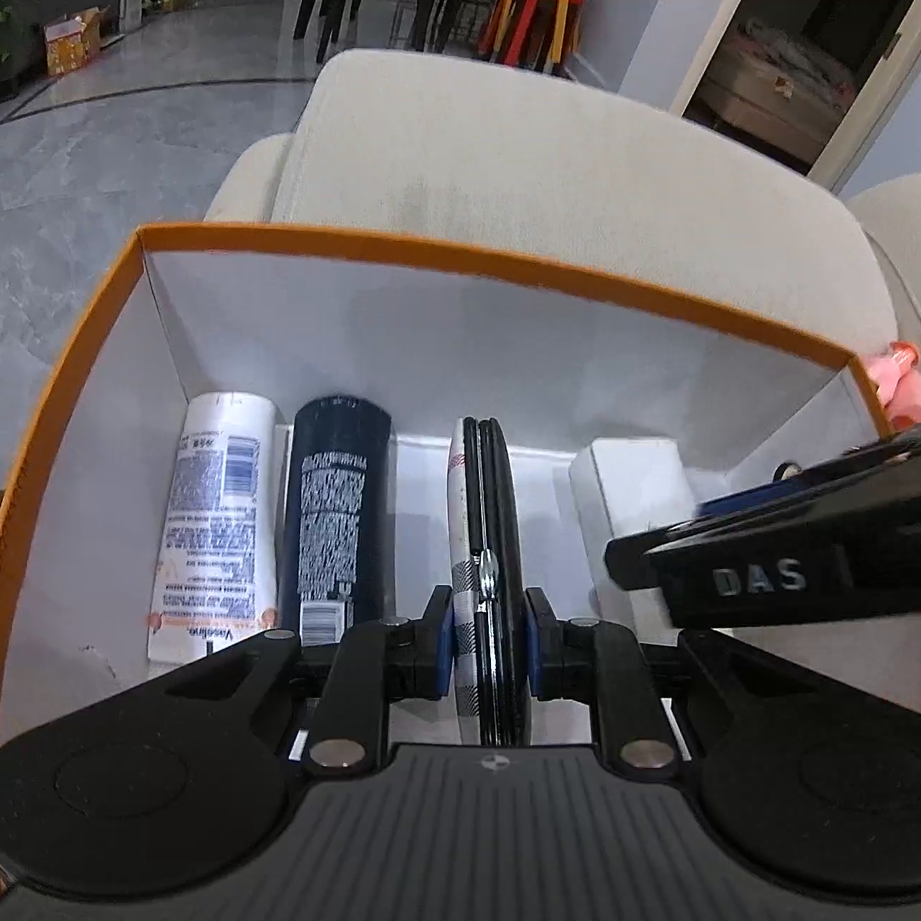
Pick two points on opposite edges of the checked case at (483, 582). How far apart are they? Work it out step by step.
Real span ≈ 1.8 cm
Opposite edges: (452, 584), (521, 580)
Span in the image = √((521 - 452)² + (584 - 580)²) = 69 px
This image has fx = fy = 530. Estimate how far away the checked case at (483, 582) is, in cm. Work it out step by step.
Distance from the camera = focal length × real span / span in the image = 530 × 1.8 / 69 = 13.8 cm
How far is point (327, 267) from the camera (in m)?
0.158
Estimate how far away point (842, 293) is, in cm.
40.4
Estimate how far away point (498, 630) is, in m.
0.127
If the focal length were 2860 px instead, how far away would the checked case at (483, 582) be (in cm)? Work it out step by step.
Distance from the camera = focal length × real span / span in the image = 2860 × 1.8 / 69 = 74.6 cm
